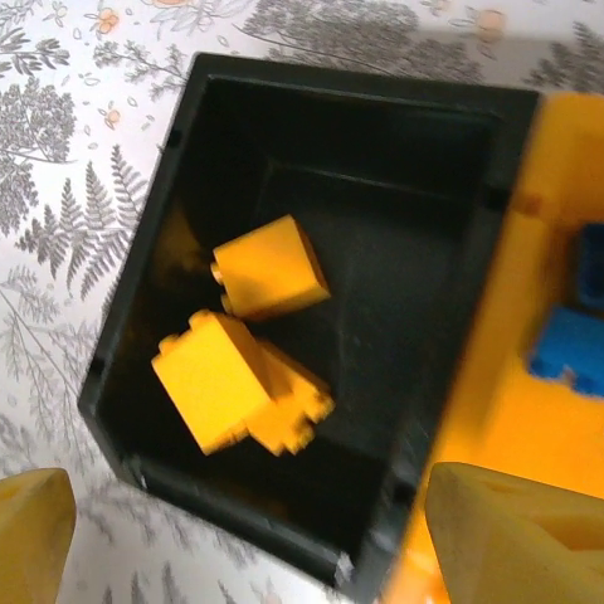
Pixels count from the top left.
* **the yellow-orange bin at pixel x=580, y=164 vertical misalignment, end effector frame (centimeters):** up 4.7
* **lateral correction for the black bin at pixel x=140, y=327:** left
* **the yellow-orange bin at pixel x=580, y=164 sideways distance from gripper (centimeters):** right 10.4
* **the yellow-orange bin at pixel x=580, y=164 forward separation from the jaw tips along the tool axis (centimeters):** 8.4
